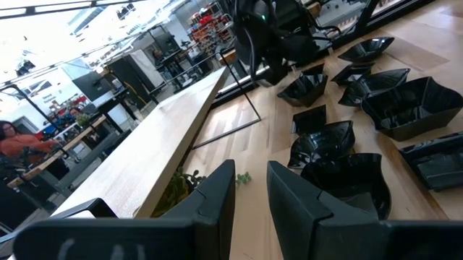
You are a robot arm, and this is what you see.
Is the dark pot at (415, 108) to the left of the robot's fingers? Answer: No
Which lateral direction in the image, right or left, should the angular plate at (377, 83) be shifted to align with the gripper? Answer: Left
